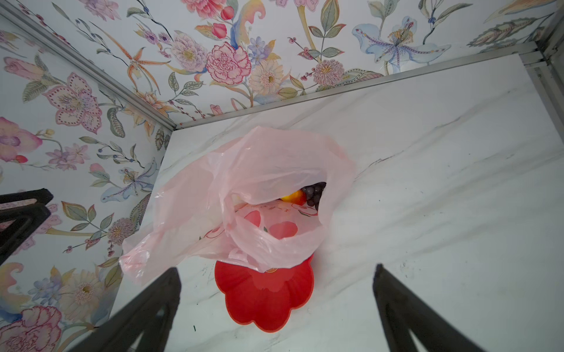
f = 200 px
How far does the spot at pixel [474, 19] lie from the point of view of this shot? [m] 0.436 m.
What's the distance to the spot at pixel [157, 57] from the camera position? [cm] 61.3 cm.
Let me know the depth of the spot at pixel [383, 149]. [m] 0.472 m.
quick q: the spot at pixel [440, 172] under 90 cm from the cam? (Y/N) Y.
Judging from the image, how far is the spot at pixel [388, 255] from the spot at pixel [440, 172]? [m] 0.193 m.
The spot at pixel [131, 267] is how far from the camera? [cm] 25.6 cm.
